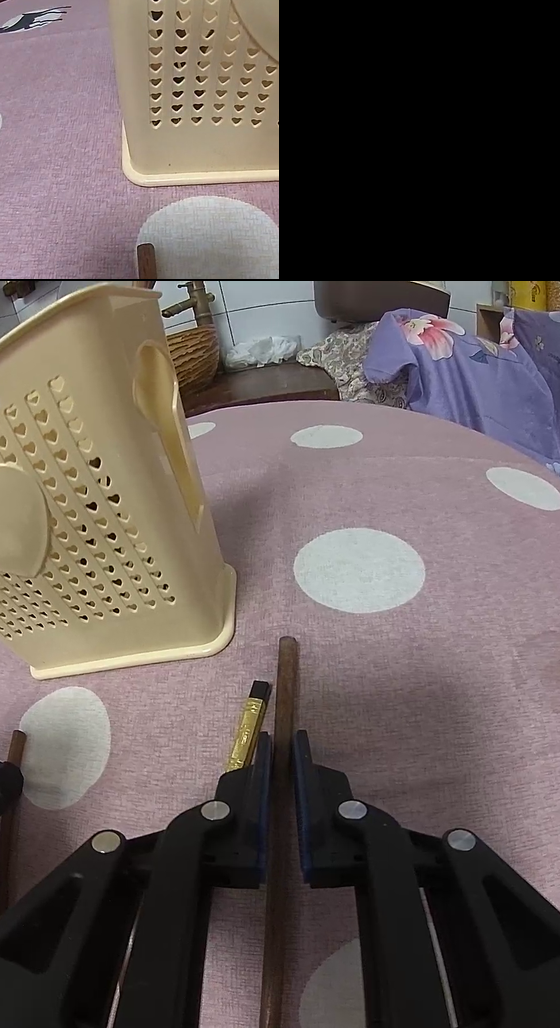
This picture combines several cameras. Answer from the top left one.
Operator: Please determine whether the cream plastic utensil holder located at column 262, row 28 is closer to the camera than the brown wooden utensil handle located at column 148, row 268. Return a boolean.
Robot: True
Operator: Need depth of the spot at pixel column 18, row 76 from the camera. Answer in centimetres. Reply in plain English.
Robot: The distance between the lens and the spot at pixel column 18, row 76 is 25.5 cm.
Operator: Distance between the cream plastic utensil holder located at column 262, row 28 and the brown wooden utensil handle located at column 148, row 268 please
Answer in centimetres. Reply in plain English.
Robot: Going straight from the cream plastic utensil holder located at column 262, row 28 to the brown wooden utensil handle located at column 148, row 268 covers 10.1 cm.
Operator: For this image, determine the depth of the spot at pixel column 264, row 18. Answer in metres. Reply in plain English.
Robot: From the viewpoint of this photo, the spot at pixel column 264, row 18 is 0.100 m away.
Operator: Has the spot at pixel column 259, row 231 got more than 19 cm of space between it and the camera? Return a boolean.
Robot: False
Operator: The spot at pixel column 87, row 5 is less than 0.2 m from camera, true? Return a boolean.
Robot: False
